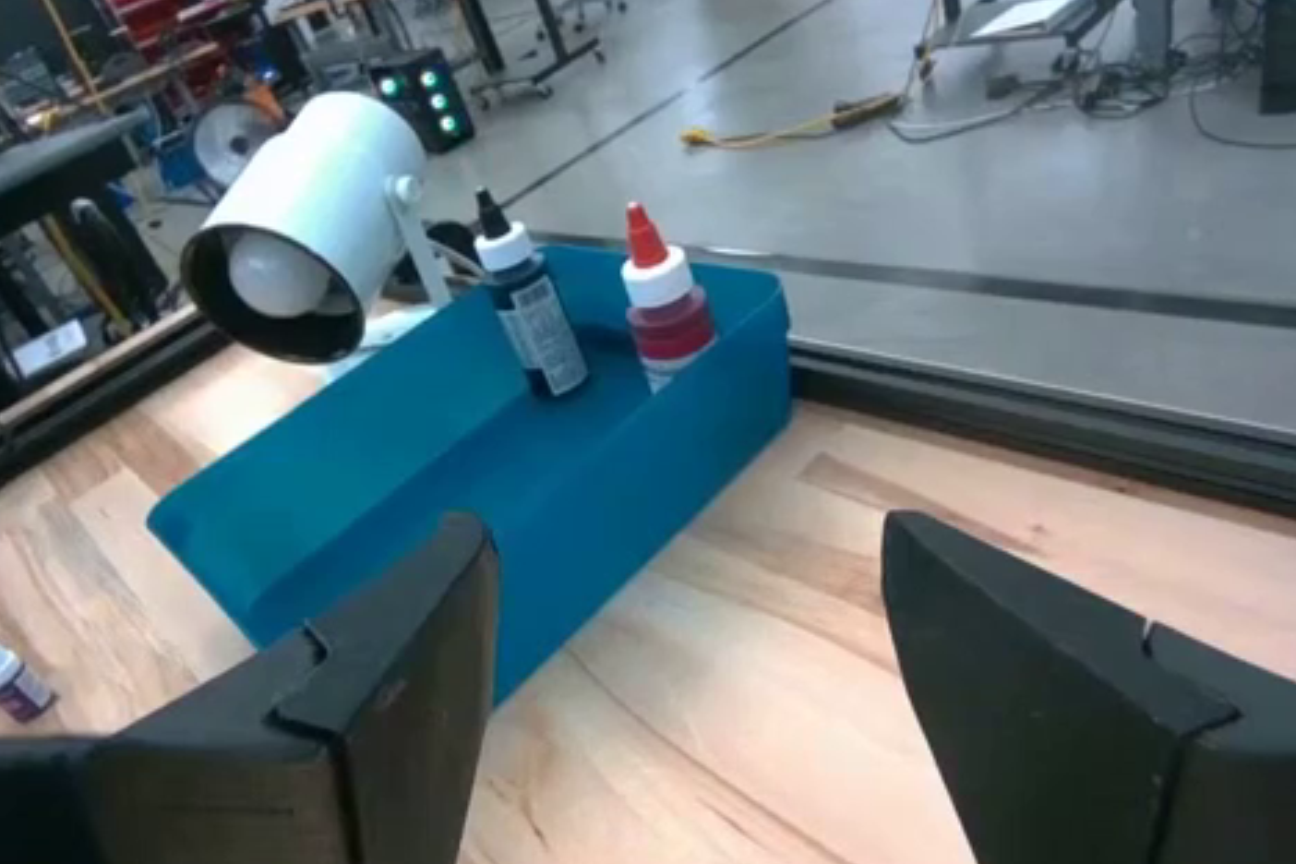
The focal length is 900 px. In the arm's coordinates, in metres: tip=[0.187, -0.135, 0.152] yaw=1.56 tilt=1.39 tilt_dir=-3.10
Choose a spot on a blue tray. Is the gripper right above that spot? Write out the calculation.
Blue tray: at (588, 469)
Where the gripper would land: below the image
Gap right in the image ≈ -0.050 m
Gap up in the image ≈ 0.181 m
Image right, in the arm's axes = (cos(yaw), sin(yaw)) = (cos(1.56), sin(1.56)) = (0.011, 1.000)
Image up, in the arm's axes = (-sin(yaw), cos(yaw)) = (-1.000, 0.011)
Move = gap right × image right + gap up × image up = -0.050 × (0.011, 1.000) + 0.181 × (-1.000, 0.011) = (-0.182, -0.048) m
Goal = tip + move = (0.187, -0.135) + (-0.182, -0.048) = (0.005, -0.183) m
Length of the move = √((-0.182)² + (-0.048)²) = 0.188 m
Lined up (within 0.02 m)? 0.188 ≥ 0.02, so no
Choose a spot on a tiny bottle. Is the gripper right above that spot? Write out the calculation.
Tiny bottle: at (527, 300)
Where the gripper would land: below the image
Gap right in the image ≈ -0.086 m
Gap up in the image ≈ 0.343 m
Image right, in the arm's axes = (cos(yaw), sin(yaw)) = (cos(1.56), sin(1.56)) = (0.011, 1.000)
Image up, in the arm's axes = (-sin(yaw), cos(yaw)) = (-1.000, 0.011)
Move = gap right × image right + gap up × image up = -0.086 × (0.011, 1.000) + 0.343 × (-1.000, 0.011) = (-0.344, -0.082) m
Goal = tip + move = (0.187, -0.135) + (-0.344, -0.082) = (-0.157, -0.217) m
Length of the move = √((-0.344)² + (-0.082)²) = 0.354 m
Lined up (within 0.02 m)? 0.354 ≥ 0.02, so no
